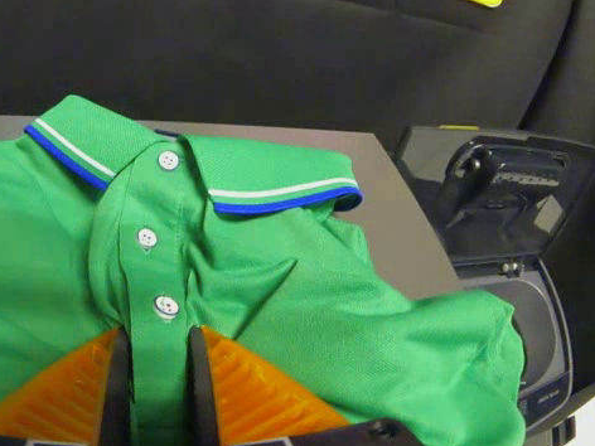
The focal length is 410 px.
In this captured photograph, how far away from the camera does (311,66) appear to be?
0.739 metres

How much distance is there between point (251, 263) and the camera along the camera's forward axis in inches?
6.98

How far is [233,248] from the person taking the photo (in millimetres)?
177

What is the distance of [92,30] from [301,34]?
38.1cm

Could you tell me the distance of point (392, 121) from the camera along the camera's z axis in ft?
3.003

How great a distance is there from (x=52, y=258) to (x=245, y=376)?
0.105 m

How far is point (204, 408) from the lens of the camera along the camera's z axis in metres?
0.099

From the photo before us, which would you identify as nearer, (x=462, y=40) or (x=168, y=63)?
(x=168, y=63)

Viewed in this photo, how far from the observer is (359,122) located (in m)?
0.890

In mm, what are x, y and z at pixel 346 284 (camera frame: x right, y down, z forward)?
(23, 31, 177)

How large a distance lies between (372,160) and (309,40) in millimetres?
500

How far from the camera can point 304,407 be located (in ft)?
0.341

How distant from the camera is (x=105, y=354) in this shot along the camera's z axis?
12.0 cm

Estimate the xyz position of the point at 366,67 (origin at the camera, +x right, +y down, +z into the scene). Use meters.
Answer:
(0.160, -0.351, 0.775)

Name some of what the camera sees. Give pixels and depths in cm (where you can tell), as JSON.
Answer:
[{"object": "small washing machine", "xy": [546, 352]}, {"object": "green polo shirt", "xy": [3, 289], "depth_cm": 13.6}]

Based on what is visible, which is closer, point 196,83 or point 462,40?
point 196,83

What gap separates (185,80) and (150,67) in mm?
73

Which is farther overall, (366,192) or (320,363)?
(366,192)
